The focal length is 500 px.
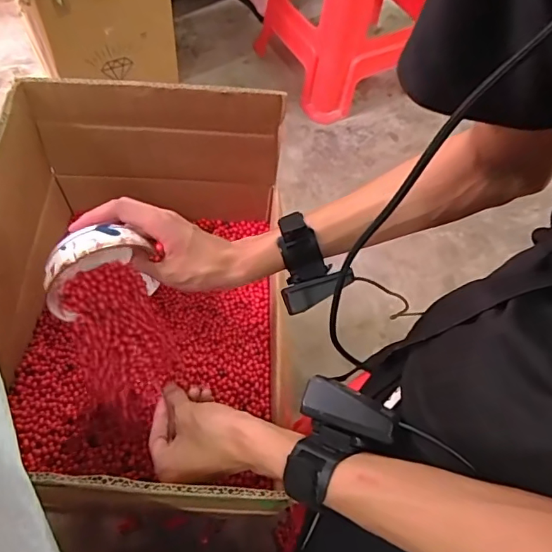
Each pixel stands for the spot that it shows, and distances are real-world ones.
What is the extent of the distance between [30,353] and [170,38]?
2.389ft

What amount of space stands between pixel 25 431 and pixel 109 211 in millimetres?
267

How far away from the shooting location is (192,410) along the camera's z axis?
41.5cm

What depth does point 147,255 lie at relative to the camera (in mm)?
464

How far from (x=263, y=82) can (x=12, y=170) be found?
1.03 m

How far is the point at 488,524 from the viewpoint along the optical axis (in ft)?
0.92

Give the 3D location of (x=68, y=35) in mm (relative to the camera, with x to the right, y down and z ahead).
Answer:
(-396, -457, 943)

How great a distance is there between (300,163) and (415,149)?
309 millimetres

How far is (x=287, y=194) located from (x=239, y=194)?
525 mm

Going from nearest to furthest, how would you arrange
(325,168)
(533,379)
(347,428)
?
(533,379) → (347,428) → (325,168)

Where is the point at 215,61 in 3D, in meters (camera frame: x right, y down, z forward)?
(-0.182, -0.632, 1.486)

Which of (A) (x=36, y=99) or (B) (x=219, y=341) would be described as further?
(B) (x=219, y=341)

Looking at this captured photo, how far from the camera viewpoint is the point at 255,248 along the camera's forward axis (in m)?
0.47

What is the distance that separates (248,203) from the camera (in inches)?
29.02

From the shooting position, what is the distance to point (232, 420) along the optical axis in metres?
0.39

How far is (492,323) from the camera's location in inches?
13.40

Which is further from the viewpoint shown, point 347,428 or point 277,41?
point 277,41

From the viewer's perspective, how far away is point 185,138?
0.63 m

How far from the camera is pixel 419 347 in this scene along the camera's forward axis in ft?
1.34

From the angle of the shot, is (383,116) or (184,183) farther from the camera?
(383,116)

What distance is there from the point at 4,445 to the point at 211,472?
6.27 inches

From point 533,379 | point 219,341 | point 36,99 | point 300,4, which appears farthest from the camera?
point 300,4

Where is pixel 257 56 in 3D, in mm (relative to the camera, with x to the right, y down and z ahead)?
(-58, -662, 1532)
